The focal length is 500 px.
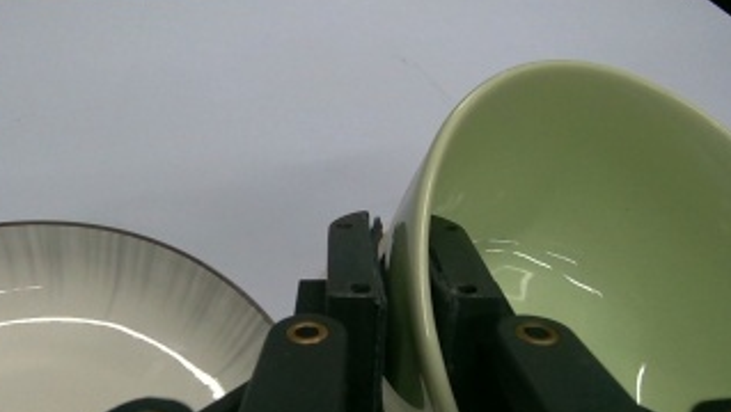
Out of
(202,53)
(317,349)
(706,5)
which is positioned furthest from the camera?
(706,5)

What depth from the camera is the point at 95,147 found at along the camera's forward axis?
225mm

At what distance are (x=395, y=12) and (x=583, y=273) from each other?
0.29m

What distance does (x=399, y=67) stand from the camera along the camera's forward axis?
1.102ft

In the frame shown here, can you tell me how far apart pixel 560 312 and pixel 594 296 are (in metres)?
0.01

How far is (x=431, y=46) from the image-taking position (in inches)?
14.31

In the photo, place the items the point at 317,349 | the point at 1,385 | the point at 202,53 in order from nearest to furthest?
1. the point at 317,349
2. the point at 1,385
3. the point at 202,53

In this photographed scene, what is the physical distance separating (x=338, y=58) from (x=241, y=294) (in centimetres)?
19.9

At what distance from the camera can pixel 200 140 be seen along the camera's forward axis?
0.807 ft

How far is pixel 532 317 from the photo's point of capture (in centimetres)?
7.4

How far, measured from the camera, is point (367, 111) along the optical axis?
0.30 m

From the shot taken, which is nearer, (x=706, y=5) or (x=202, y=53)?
(x=202, y=53)

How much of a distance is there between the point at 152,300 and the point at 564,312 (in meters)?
0.14

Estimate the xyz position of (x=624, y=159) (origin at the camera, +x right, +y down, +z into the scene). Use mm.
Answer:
(60, -11, 119)

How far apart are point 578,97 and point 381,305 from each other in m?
0.06

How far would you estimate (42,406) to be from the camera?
0.489 ft

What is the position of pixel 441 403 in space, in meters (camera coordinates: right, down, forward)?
(0.010, 0.027, 0.068)

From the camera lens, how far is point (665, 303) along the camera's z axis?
0.13 meters

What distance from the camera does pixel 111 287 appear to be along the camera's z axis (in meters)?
0.17

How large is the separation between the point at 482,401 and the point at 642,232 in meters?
0.08

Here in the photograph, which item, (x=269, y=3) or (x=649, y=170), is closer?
(x=649, y=170)

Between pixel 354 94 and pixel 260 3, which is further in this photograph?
pixel 260 3

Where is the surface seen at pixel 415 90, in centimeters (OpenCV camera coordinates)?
(3.2, -7.4, 32.4)
